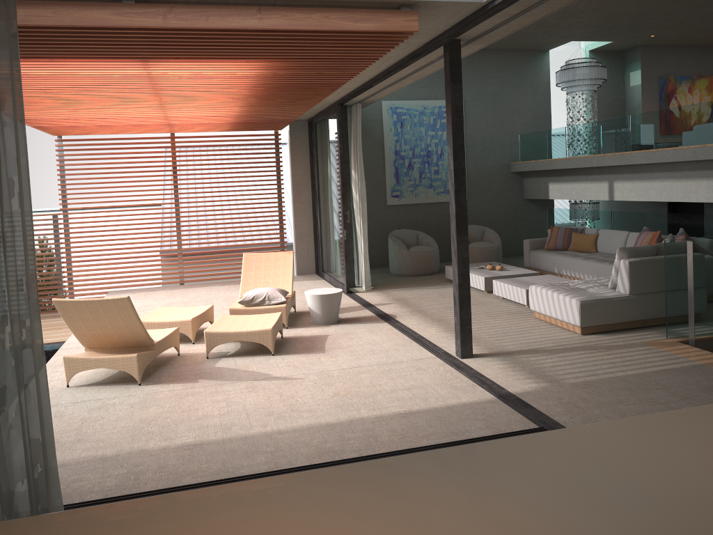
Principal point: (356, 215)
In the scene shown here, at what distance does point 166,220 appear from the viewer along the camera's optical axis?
49.9 feet

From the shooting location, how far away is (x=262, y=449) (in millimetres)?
4009

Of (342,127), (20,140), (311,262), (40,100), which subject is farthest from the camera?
(311,262)

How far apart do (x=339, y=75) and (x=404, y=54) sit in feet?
2.28

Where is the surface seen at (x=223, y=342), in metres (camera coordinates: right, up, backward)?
(-1.35, -1.28, -6.22)

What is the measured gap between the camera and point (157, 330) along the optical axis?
6.39 metres

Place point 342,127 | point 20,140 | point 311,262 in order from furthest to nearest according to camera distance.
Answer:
1. point 311,262
2. point 342,127
3. point 20,140

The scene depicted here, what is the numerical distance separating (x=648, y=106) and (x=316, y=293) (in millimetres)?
9310

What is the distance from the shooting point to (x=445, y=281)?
10.2 meters

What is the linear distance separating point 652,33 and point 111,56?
10.6m

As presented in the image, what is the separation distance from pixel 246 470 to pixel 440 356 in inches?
102

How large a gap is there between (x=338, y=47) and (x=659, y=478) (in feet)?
13.1

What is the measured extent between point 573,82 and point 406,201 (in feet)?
13.9

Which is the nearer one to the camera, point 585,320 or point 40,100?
point 585,320

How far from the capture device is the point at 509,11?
4.76 meters

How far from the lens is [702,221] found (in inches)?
357

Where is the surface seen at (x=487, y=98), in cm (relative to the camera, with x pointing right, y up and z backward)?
(270, 242, -1268)

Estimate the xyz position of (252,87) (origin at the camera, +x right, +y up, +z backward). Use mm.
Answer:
(-1114, 1373, -6583)

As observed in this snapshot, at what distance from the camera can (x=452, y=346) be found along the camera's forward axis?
619 centimetres

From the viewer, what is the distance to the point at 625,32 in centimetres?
1166

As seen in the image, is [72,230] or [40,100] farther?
[72,230]

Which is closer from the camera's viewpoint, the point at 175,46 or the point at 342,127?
the point at 175,46

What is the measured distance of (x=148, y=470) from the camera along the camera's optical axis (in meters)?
3.78
